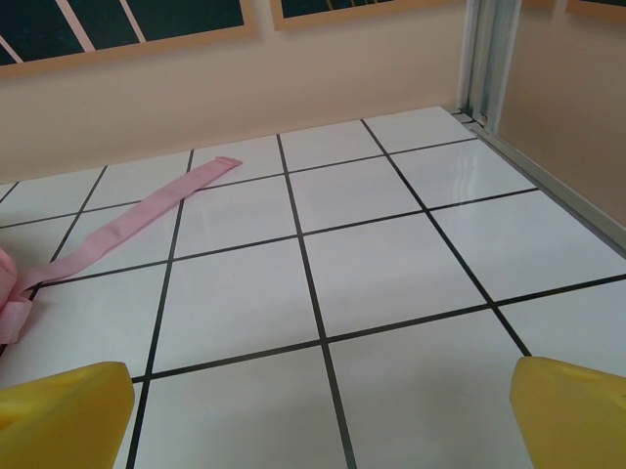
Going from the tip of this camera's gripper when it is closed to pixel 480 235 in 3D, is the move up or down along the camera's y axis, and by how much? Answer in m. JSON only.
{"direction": "up", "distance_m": 0.036}

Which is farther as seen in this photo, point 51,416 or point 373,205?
point 373,205

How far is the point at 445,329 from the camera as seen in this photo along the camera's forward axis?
0.700 ft

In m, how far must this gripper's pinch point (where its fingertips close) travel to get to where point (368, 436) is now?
0.101

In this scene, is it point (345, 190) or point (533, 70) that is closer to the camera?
point (345, 190)

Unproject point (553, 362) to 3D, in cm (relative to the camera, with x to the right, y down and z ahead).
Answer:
(5.2, 2.7, 8.3)

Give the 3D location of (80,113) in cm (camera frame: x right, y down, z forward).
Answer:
(-26.3, -14.2, 43.4)

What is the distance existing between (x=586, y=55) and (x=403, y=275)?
0.892ft

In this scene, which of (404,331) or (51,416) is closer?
(51,416)

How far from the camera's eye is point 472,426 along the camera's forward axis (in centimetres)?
17.2

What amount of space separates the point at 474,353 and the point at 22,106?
1.647 ft

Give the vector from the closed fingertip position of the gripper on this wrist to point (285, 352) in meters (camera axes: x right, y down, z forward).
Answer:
(-0.017, 0.029, 0.122)

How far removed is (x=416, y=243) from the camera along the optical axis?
0.893 ft

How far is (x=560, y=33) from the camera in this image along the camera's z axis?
35.8 centimetres

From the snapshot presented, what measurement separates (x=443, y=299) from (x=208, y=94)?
0.356m

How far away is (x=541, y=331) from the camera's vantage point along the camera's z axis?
205 millimetres

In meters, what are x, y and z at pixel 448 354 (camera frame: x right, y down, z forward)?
(0.071, 0.061, 0.202)

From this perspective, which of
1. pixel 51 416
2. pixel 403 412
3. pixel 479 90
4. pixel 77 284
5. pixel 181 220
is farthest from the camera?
pixel 479 90

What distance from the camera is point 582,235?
0.258 m

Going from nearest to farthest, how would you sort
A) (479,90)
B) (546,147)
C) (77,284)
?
(77,284)
(546,147)
(479,90)

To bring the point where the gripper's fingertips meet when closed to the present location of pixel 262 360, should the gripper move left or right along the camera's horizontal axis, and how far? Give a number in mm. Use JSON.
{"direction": "left", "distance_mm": 30}

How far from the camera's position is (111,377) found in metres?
0.085

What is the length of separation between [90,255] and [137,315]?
9.0cm

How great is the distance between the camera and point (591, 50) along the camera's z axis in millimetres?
329

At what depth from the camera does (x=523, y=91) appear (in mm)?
422

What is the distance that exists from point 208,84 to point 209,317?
0.997 feet

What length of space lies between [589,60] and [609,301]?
0.236 m
